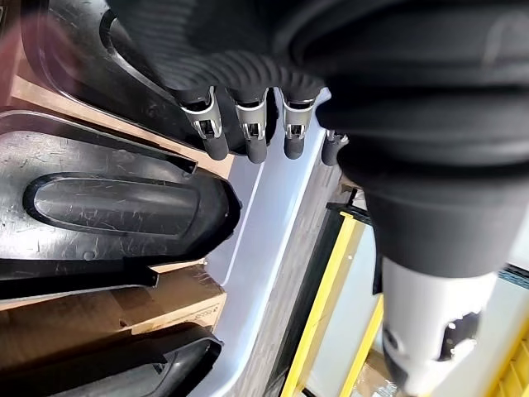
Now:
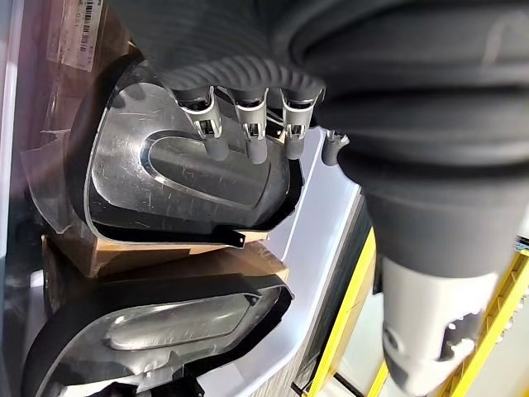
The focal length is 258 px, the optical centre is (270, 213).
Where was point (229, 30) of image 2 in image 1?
on the gripper
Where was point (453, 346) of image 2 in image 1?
on the gripper
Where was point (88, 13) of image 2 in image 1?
out of view
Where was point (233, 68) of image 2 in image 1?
on the gripper
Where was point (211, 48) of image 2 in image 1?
on the gripper
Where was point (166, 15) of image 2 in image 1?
on the gripper
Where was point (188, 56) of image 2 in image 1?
on the gripper
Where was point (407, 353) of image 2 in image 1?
on the gripper
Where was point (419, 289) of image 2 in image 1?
on the gripper
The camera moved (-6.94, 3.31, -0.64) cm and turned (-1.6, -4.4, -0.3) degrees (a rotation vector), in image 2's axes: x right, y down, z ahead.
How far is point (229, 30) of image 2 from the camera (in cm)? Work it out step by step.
Match in image 1: it moves with the camera, so can't triangulate
Depth ≈ 6.7 cm
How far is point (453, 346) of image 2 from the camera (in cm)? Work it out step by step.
Match in image 1: it moves with the camera, so can't triangulate
Depth ≈ 6.5 cm
